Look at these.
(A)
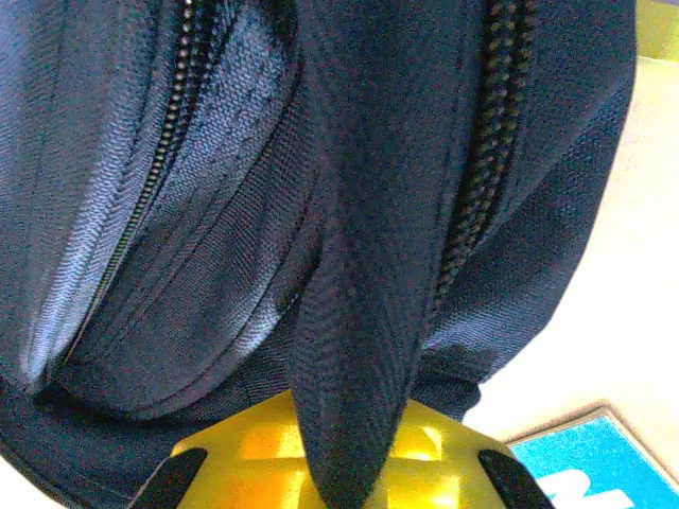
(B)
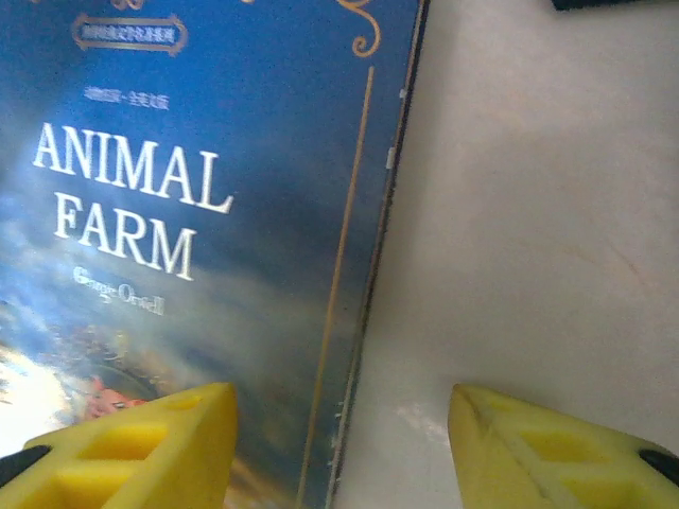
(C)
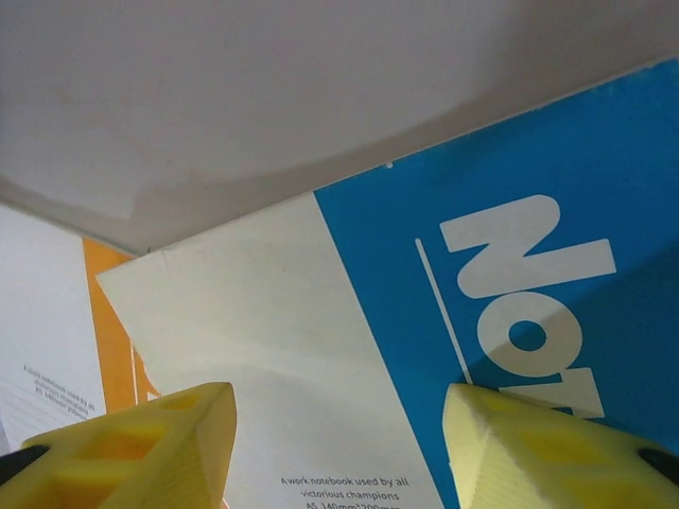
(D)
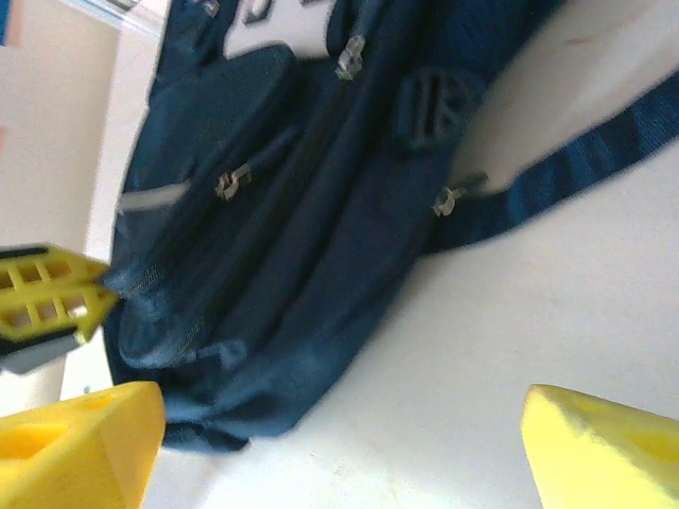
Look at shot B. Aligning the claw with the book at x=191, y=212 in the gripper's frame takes 37 mm left and 36 mm up.
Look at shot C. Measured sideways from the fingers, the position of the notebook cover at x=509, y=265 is 30 mm right.
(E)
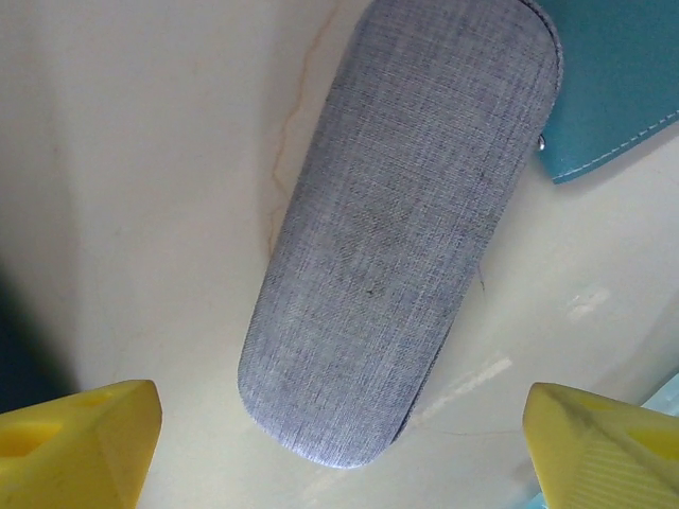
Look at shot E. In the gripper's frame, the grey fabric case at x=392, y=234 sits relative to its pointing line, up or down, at 22 mm up.
